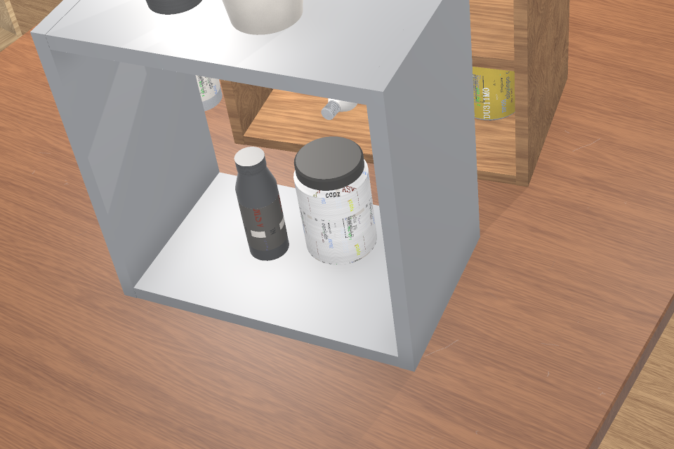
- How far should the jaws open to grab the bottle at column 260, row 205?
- 0.042 metres
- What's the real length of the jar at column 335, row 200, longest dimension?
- 0.130 metres
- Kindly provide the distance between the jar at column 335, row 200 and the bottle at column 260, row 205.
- 0.082 metres
